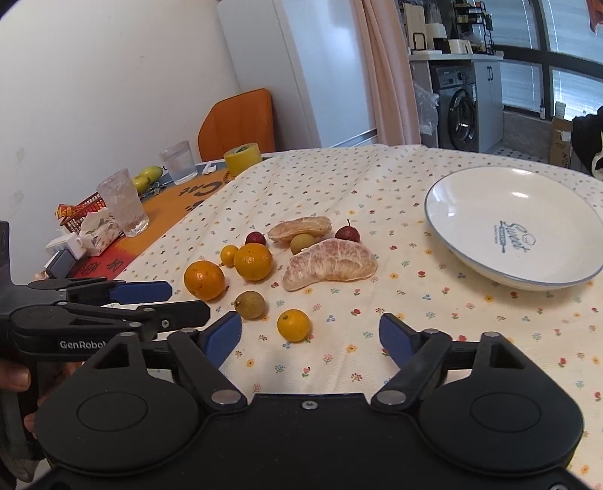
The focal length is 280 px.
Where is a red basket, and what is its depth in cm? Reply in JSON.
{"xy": [95, 203], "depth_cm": 54.4}
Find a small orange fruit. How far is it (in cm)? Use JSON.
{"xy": [227, 256], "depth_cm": 31.0}
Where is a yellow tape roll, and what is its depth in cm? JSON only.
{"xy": [241, 157], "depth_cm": 56.4}
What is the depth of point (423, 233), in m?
0.282
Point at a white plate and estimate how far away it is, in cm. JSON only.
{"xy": [526, 232], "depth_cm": 23.5}
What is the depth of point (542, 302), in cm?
17.3
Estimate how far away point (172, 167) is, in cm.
65.6
